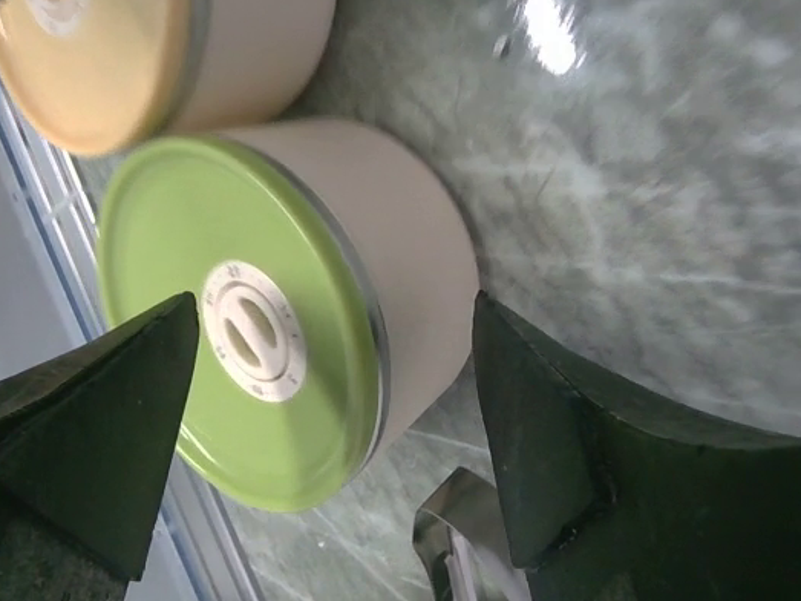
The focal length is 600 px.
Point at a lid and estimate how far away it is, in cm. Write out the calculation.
Position in the image: (204, 218)
Opposite edges: (151, 144), (334, 491)
Size in the image = sqrt((334 - 151)^2 + (491 - 144)^2) = 392 px
Actual size: about 10.7 cm
Distance from the camera = focal length * actual size / size in the image = 600 * 10.7 / 392 = 16.4 cm
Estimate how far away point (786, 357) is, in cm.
15.0
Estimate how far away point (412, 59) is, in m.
0.194
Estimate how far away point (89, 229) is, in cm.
35.4
